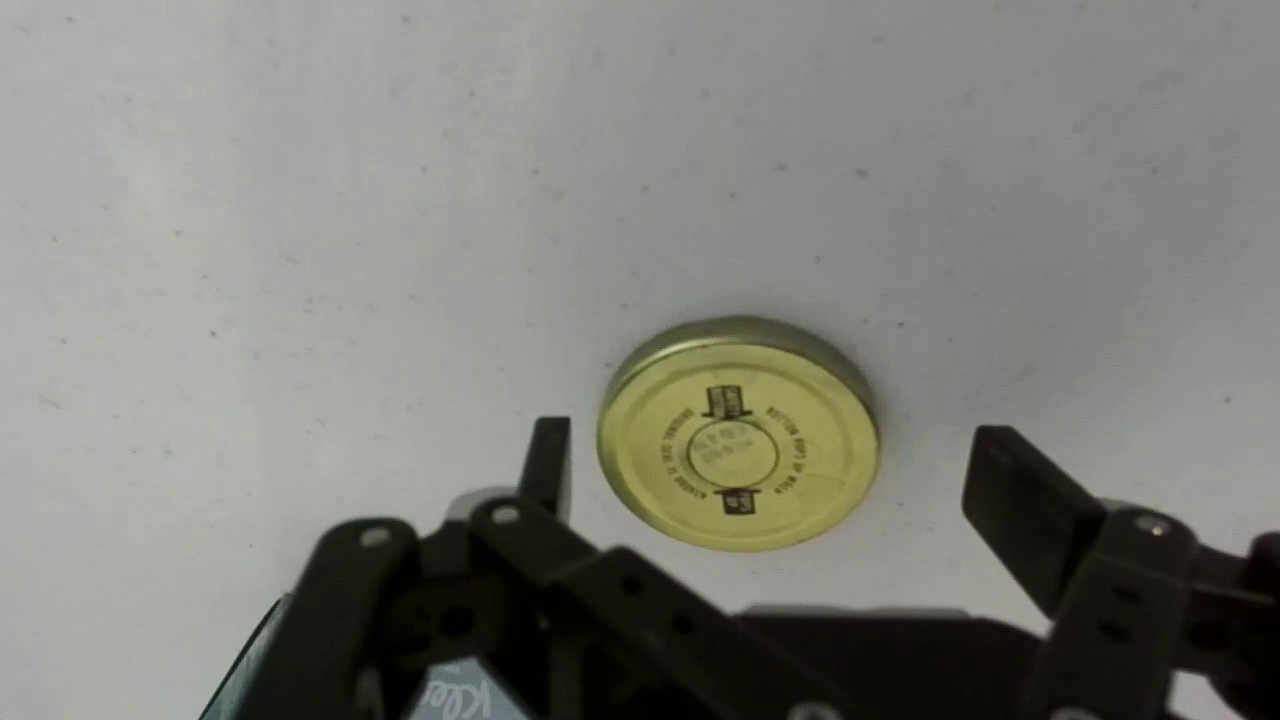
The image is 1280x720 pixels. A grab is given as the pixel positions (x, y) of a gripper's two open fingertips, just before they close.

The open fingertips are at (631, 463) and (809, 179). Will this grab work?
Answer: No

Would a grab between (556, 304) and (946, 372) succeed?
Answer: No

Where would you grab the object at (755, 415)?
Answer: [[557, 427], [922, 446]]

